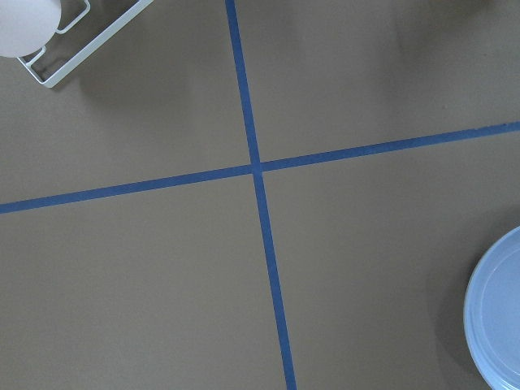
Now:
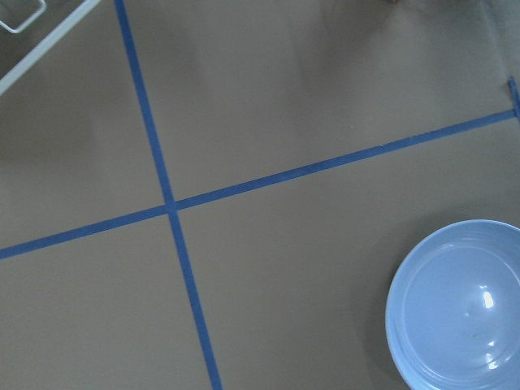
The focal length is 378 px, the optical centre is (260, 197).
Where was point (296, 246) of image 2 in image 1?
[376, 220]
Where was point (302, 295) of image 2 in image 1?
[377, 270]
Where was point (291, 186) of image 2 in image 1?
[377, 159]
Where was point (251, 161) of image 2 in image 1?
[339, 130]
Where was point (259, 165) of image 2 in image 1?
[347, 135]
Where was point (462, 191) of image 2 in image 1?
out of view
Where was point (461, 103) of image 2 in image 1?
out of view
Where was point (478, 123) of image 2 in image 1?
out of view
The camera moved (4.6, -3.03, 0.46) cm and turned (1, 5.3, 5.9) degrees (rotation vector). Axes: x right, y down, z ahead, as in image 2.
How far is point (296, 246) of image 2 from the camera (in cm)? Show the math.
Match in image 1: (376, 220)
Lens distortion: small
Without the rotation = (376, 220) rotated by (-1, -5.3, -5.9) degrees = (341, 216)
Parallax in x = 341 - 296 = 45 px
Pixels from centre = 341 - 260 = 81 px
Depth = (focal length · move right - pixels from centre · move ahead) / parallax = (378 · 4.6 - 81 · 0.46) / 45 = (1738.8 - 37.26) / 45 = 1701.54 / 45 = 37.8 cm
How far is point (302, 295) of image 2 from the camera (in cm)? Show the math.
Match in image 1: (377, 270)
Lens distortion: small
Without the rotation = (377, 270) rotated by (-1, -5.3, -5.9) degrees = (347, 265)
Parallax in x = 347 - 302 = 45 px
Pixels from centre = 347 - 260 = 87 px
Depth = (focal length · move right - pixels from centre · move ahead) / parallax = (378 · 4.6 - 87 · 0.46) / 45 = (1738.8 - 40.02) / 45 = 1698.78 / 45 = 37.8 cm
